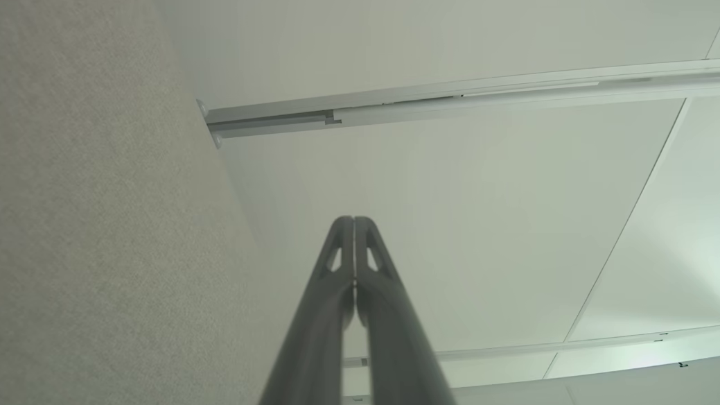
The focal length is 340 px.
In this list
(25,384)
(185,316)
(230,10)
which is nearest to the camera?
(25,384)

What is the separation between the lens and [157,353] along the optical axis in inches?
9.26

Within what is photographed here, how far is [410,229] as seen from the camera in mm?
885

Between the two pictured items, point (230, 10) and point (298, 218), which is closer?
point (230, 10)

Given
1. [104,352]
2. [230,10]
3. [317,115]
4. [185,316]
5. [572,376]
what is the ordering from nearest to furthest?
[104,352] → [185,316] → [230,10] → [317,115] → [572,376]

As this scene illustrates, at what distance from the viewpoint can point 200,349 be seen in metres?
0.295

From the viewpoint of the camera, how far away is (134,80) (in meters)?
0.246

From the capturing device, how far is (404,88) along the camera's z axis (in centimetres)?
67.9

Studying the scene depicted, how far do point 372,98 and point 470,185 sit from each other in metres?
0.320

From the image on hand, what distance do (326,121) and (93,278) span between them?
576 mm

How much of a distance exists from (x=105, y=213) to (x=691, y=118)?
1026 millimetres

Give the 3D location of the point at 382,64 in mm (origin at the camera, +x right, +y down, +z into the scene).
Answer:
(44, -264, 649)

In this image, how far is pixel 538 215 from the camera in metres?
0.873

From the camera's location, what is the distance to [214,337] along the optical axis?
32.5 centimetres

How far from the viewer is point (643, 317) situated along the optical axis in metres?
1.099

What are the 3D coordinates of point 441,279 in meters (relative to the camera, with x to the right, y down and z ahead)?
(0.239, 0.223, 0.991)

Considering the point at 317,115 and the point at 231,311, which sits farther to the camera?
the point at 317,115

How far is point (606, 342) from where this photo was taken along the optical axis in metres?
1.122

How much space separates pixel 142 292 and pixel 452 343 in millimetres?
1152

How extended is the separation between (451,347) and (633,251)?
637 millimetres

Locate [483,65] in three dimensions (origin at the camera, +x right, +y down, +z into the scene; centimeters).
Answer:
(24.3, -26.8, 66.0)

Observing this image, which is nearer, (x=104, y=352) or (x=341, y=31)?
(x=104, y=352)
